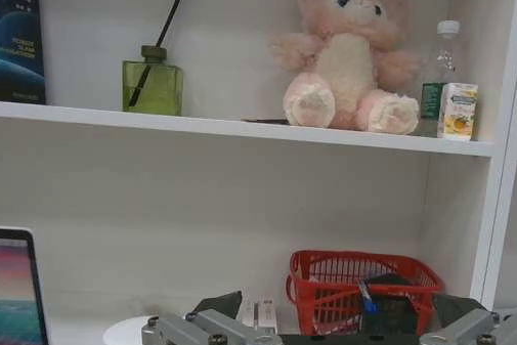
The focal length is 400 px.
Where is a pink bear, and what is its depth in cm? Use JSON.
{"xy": [353, 69], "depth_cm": 61.1}
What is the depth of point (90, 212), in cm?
74.2
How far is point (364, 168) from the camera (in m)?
0.763
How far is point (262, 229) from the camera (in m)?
0.769
